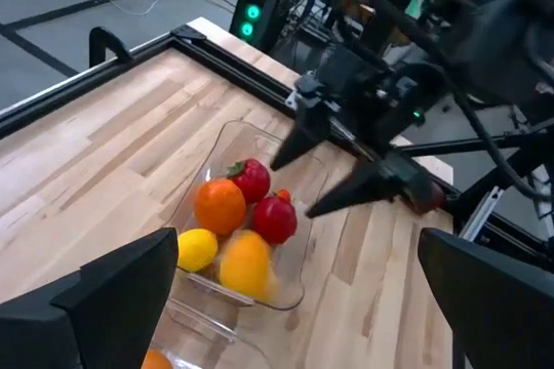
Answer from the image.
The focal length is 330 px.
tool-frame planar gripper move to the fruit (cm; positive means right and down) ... (-4, +16)
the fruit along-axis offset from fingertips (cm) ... 24
